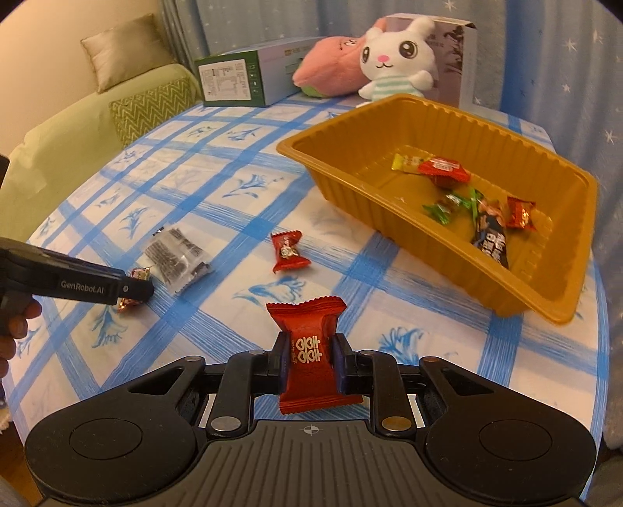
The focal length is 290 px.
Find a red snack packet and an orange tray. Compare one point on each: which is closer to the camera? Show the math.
Red snack packet: at (310, 323), depth ≈ 14.2 cm
Orange tray: at (347, 153), depth ≈ 30.1 cm
Depths: 14.2 < 30.1
Closer: red snack packet
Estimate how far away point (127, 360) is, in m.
0.202
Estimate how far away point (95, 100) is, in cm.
92.3
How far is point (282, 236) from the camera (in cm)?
24.6
